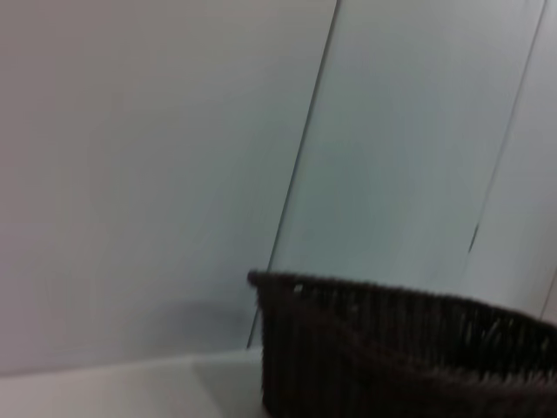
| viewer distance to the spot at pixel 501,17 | 66 centimetres |
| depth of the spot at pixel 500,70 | 70 centimetres |
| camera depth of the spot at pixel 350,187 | 60 centimetres |
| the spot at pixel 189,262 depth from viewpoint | 50 centimetres |
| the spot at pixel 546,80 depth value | 77 centimetres |
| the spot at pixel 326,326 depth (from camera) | 38 centimetres |
